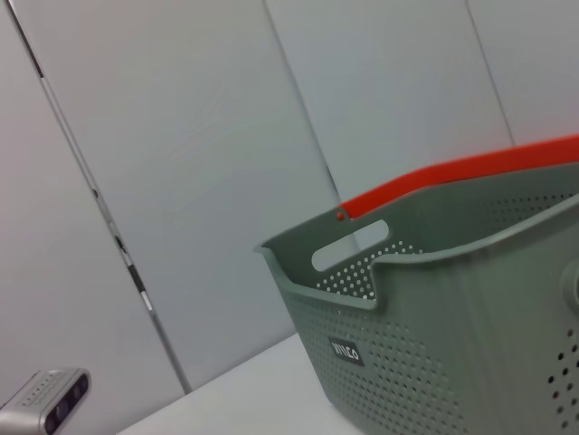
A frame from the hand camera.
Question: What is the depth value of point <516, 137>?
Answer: 58.2 centimetres

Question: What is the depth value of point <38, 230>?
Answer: 76.3 centimetres

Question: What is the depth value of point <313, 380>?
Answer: 68.6 centimetres

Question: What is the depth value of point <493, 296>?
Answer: 30.6 centimetres

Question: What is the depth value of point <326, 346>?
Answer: 50.8 centimetres

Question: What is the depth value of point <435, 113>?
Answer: 67.3 centimetres

